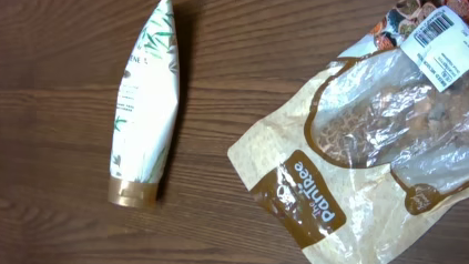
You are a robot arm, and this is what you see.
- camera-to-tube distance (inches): 14
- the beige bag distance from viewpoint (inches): 10
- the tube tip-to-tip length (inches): 8
